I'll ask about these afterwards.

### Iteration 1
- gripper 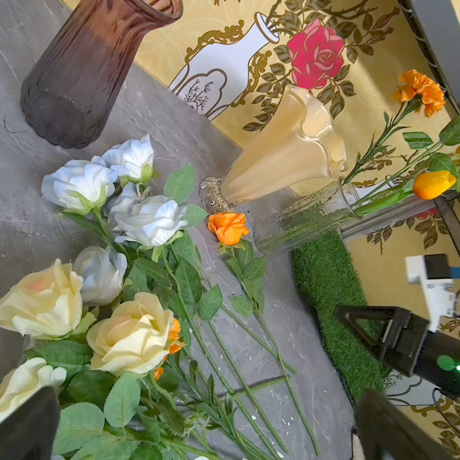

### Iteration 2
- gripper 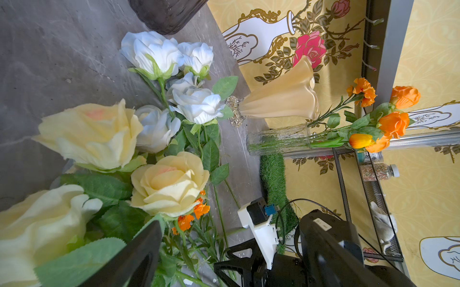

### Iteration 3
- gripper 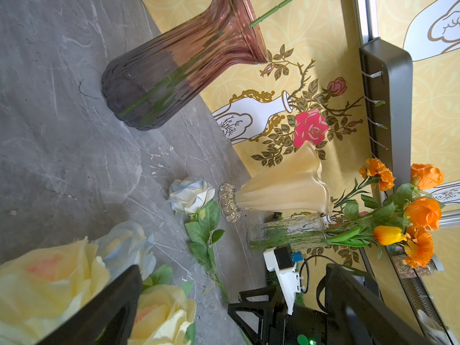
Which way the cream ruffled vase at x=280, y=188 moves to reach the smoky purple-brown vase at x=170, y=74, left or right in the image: left.
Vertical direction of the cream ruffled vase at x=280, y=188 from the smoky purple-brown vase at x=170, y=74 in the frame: down
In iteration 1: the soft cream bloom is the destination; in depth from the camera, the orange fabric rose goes closer
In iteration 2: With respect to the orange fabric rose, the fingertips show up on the left side of the frame.
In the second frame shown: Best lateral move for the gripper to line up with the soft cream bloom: left.
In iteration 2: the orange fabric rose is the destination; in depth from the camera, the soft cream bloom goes farther
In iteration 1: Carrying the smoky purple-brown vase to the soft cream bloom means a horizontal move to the left in the frame.
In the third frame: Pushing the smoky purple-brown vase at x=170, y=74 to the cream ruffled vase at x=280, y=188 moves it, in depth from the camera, farther
